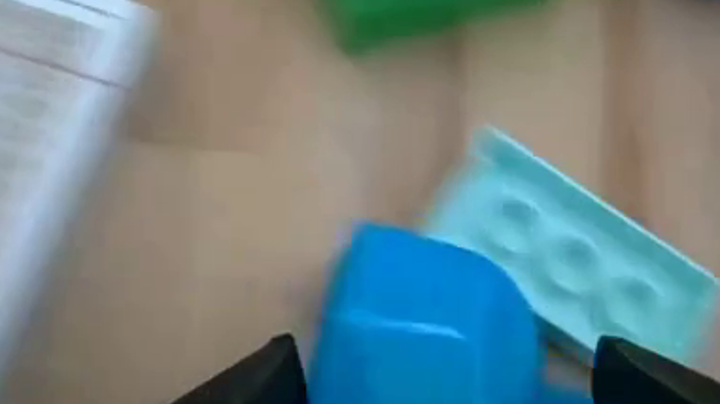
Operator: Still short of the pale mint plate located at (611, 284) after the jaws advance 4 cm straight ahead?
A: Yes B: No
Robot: B
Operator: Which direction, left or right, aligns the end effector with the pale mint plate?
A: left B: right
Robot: B
